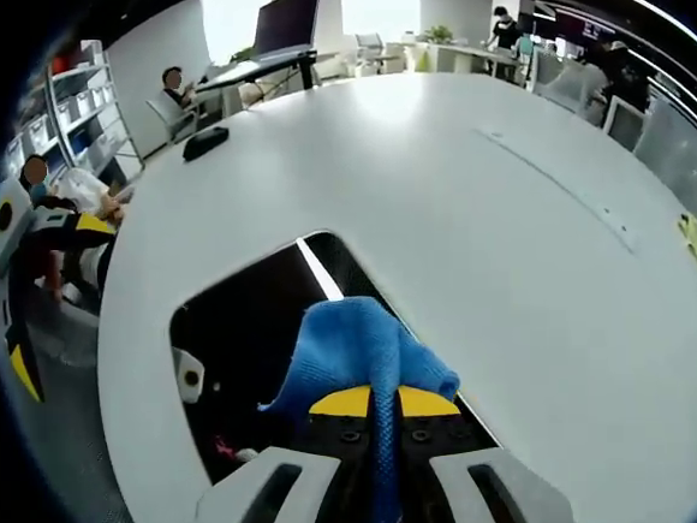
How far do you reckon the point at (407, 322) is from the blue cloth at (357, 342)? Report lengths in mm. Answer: roughly 44 mm
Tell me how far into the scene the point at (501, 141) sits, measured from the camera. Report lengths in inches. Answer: roughly 12 in
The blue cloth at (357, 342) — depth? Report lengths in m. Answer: roughly 0.12 m
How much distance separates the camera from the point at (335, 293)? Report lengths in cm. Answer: roughly 16 cm
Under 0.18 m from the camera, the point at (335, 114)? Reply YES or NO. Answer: NO
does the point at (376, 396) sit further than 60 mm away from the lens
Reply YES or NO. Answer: YES
